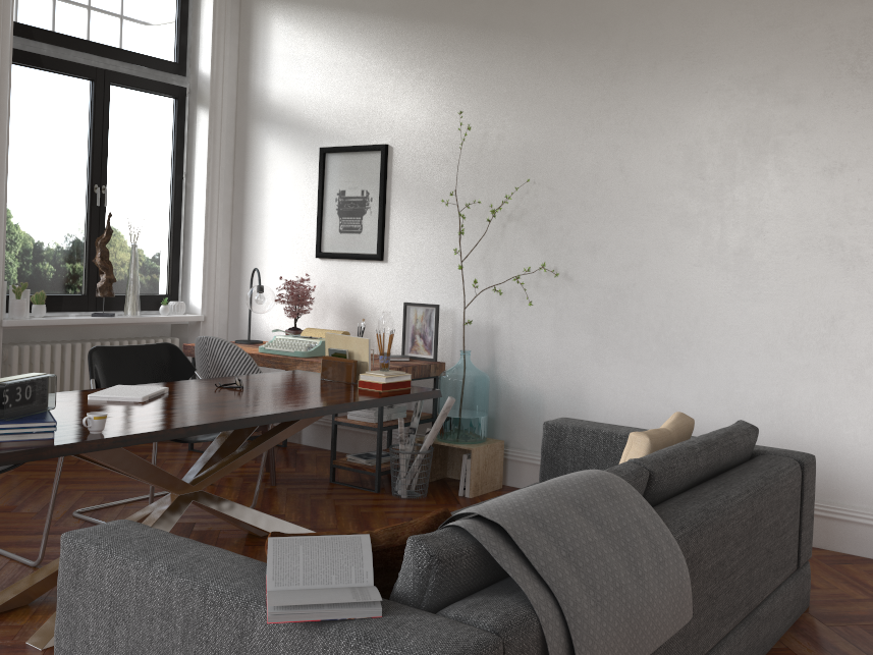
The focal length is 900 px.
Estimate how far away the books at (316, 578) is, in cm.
192.3
